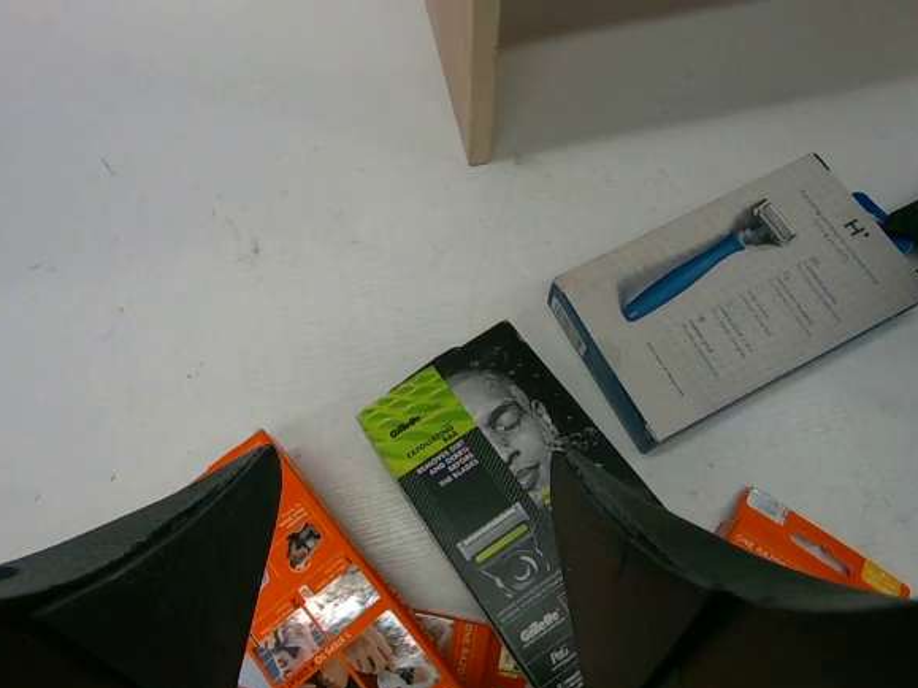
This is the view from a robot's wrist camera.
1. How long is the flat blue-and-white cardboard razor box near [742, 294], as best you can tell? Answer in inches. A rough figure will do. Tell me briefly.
Approximately 8 inches.
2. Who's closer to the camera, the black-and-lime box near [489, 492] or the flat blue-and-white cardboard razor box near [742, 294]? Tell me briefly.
The black-and-lime box is closest.
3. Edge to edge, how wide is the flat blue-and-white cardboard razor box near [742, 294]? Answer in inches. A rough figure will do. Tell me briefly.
I'd put it at 4 inches.
